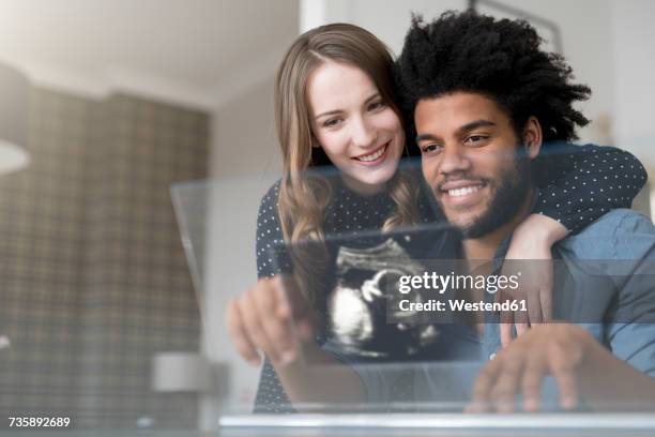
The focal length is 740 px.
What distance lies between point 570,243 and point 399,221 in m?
0.11

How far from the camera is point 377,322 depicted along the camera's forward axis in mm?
500

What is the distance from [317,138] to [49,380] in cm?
199

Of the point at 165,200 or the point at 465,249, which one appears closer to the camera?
the point at 465,249

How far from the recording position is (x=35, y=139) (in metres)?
2.28

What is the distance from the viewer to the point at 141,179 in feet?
7.68

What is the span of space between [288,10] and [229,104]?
55cm

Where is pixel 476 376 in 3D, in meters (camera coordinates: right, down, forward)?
(0.10, 0.10, 0.48)

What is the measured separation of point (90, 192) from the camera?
2.38m

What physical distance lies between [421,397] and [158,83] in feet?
6.79

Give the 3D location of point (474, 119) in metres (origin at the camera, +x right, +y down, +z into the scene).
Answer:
(0.10, -0.07, 0.50)

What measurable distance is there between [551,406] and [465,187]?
15 cm

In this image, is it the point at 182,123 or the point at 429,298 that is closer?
the point at 429,298

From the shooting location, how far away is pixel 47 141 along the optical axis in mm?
2309

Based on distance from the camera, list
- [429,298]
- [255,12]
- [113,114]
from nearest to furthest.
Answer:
[429,298] → [255,12] → [113,114]

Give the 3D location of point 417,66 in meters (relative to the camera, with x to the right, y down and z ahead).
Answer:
(0.06, -0.11, 0.53)

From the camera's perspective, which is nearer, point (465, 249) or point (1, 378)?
point (465, 249)

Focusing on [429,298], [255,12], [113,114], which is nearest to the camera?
[429,298]

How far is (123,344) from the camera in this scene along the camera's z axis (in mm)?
2227

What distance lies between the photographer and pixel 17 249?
2244mm

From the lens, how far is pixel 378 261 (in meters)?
0.50

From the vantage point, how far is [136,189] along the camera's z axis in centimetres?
232
